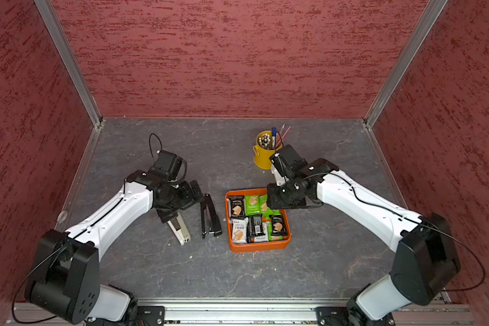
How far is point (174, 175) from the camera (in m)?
0.720
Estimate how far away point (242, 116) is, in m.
1.278
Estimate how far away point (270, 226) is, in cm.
90.9
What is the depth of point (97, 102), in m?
1.204
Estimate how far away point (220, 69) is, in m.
1.073
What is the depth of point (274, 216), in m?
0.923
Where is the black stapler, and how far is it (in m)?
(210, 225), 0.908 m
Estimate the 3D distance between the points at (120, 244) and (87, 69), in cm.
65.6
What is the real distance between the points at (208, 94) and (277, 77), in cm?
28.0
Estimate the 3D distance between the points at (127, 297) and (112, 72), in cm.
79.0
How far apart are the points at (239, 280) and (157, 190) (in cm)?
40.5
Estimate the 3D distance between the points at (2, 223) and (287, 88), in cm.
102.6
